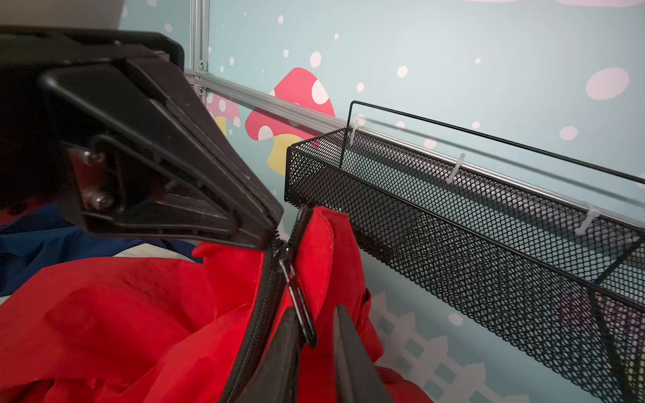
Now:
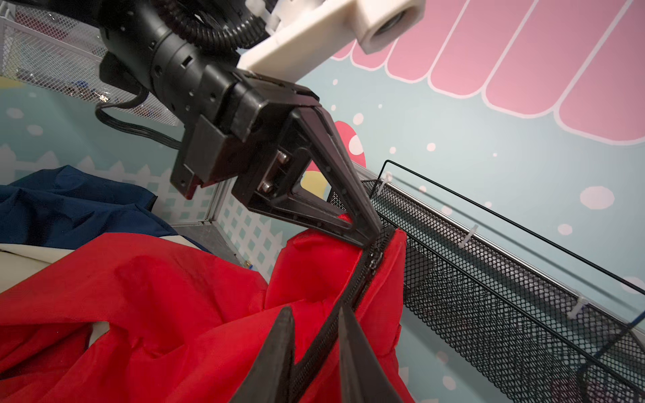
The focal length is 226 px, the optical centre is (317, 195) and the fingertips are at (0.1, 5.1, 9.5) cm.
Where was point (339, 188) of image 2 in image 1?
[193, 180]
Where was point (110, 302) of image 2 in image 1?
[47, 356]
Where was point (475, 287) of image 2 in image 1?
[461, 234]
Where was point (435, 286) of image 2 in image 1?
[418, 241]
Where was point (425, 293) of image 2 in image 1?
[408, 249]
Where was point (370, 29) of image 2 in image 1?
out of view
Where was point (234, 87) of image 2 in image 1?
out of view
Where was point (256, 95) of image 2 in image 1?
out of view
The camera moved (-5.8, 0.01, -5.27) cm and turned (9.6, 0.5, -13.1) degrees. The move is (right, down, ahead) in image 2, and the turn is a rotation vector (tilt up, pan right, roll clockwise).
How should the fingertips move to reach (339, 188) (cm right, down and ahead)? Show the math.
Same point in image 1: (193, 180)
Lens distortion: small
Corrected for the turn = (193, 180) rotated by (-9.6, -0.5, 13.1) degrees = (194, 190)
Shift in x = 194 - 339 = -145 px
Pixels from centre = 194 - 317 = -123 px
Depth = (focal length · move right - pixels from centre · move ahead) / shift = (226 · (-5.8) - (-123) · (-5.27)) / (-145) = (-1310.8 - 648.21) / (-145) = -1959.01 / (-145) = 13.5 cm
Right of the camera = (x - centre x) · depth / focal length = (339 - 317) · 13.5 / 226 = 1.3 cm
Down from the camera = (y - centre y) · depth / focal length = (188 - 195) · 13.5 / 226 = -0.4 cm
From the fingertips = (right, down, depth) - fingertips = (1.3, -0.4, 13.5) - (0.1, 5.1, 9.5) = (1.2, -5.5, 4.0) cm
If I closed now, would that point be between the fingertips? no
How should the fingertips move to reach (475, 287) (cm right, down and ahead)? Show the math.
Same point in image 1: (461, 234)
Lens distortion: small
Corrected for the turn = (461, 234) rotated by (-9.6, -0.5, 13.1) degrees = (449, 308)
Shift in x = 449 - 475 = -26 px
Pixels from centre = 449 - 317 = 132 px
Depth = (focal length · move right - pixels from centre · move ahead) / shift = (226 · (-5.8) - 132 · (-5.27)) / (-26) = (-1310.8 - (-695.64)) / (-26) = -615.16 / (-26) = 23.7 cm
Right of the camera ≈ 16.7 cm
Down from the camera ≈ 9.0 cm
From the fingertips = (right, down, depth) - fingertips = (16.7, 9.0, 23.7) - (0.1, 5.1, 9.5) = (16.6, 3.9, 14.2) cm
If I closed now, would that point be between the fingertips? no
